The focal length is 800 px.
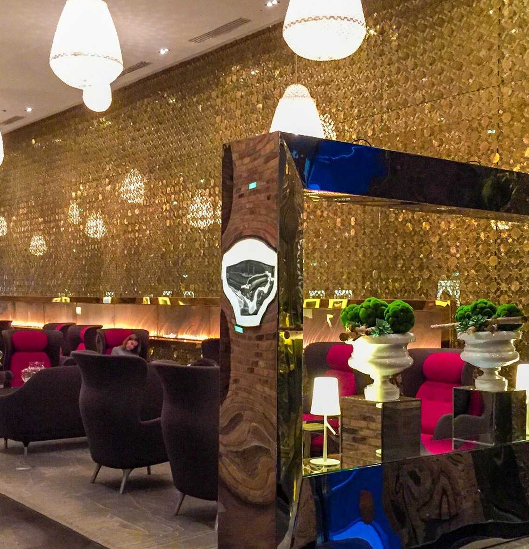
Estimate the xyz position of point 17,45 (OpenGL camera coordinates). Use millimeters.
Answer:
(-3214, 2974, -10538)

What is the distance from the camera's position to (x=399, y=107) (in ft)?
26.1

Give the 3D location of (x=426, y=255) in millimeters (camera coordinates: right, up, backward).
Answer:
(1537, 181, -7627)

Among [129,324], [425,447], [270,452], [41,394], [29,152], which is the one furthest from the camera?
[29,152]

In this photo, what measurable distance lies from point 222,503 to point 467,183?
2189mm

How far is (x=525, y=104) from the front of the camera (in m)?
6.83

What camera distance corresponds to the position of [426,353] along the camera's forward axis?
6.00 meters

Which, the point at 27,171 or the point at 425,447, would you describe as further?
the point at 27,171

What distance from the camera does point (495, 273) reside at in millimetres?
6987

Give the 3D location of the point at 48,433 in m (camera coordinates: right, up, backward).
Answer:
(-1.93, -1.42, -7.16)

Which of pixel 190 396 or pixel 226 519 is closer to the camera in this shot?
pixel 226 519

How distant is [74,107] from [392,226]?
314 inches

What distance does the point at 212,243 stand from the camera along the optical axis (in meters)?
10.6

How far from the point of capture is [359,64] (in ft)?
27.7

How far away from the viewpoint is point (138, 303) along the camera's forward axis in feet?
39.2

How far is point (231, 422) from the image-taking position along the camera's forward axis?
391cm

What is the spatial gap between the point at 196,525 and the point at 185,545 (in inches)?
17.1

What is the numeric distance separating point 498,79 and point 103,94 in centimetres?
343

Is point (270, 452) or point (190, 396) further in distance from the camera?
point (190, 396)

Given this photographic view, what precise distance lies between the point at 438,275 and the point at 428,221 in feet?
1.74

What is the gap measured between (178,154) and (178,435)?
23.2ft

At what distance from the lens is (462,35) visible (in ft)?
24.3

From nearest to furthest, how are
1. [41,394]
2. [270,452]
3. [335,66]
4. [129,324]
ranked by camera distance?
1. [270,452]
2. [41,394]
3. [335,66]
4. [129,324]
